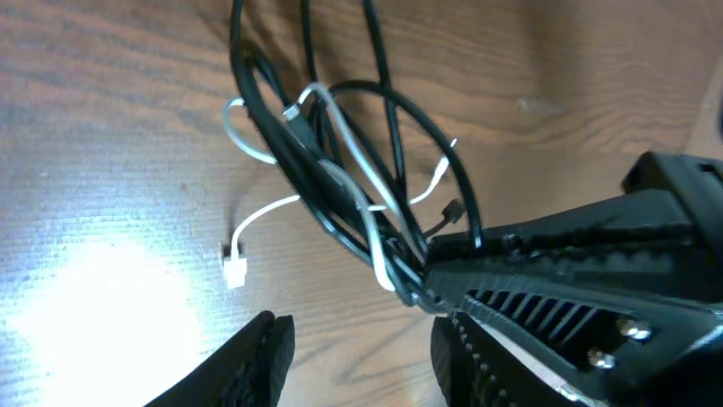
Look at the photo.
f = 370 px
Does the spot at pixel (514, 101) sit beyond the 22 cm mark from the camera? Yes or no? Yes
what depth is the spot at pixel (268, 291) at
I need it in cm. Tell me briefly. Around 27.4 cm.
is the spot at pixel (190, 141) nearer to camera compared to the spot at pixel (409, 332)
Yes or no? Yes
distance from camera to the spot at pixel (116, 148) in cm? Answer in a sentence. I'd say 19.4 cm.
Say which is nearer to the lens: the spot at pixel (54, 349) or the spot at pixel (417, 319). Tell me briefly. Going with the spot at pixel (54, 349).
